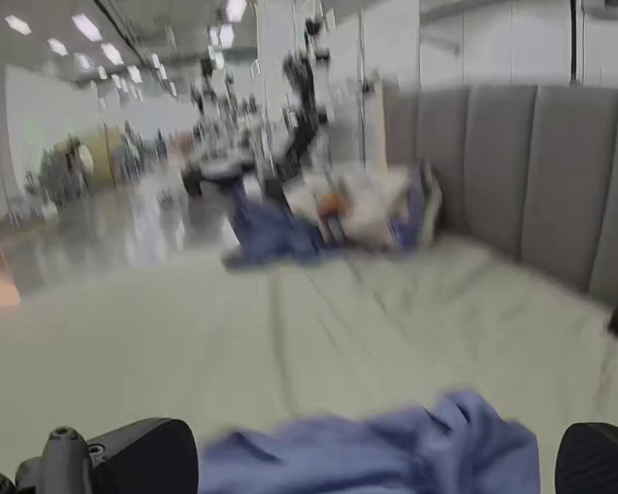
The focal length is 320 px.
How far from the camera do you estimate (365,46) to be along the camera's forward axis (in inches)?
107.92

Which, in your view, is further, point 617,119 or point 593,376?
point 617,119

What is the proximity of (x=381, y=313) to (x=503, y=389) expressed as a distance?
0.692 feet

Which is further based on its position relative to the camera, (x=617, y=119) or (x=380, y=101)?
(x=380, y=101)

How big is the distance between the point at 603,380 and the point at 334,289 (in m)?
0.43

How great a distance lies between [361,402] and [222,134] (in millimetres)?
4142

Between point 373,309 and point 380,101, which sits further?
point 380,101

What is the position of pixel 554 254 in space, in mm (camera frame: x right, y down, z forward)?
(414, 8, 442)

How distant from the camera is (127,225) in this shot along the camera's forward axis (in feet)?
10.57

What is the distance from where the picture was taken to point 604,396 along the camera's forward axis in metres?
0.23

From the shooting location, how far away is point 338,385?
33.9cm

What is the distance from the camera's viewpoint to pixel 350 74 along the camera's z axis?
309.3 cm

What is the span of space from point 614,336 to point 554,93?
398mm

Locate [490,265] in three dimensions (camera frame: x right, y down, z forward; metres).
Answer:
(0.337, 0.033, 0.540)

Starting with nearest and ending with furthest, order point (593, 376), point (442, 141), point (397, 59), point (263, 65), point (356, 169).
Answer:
1. point (593, 376)
2. point (442, 141)
3. point (356, 169)
4. point (397, 59)
5. point (263, 65)

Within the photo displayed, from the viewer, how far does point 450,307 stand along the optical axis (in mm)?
444

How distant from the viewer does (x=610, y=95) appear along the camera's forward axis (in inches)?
11.63

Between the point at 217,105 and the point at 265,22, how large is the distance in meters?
2.76

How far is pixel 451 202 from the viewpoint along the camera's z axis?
2.172ft

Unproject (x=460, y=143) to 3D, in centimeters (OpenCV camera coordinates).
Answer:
(30.4, -22.2, 59.9)

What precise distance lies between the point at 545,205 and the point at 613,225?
0.13 metres

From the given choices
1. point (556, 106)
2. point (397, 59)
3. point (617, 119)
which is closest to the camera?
point (617, 119)

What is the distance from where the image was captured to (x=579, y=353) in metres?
0.30
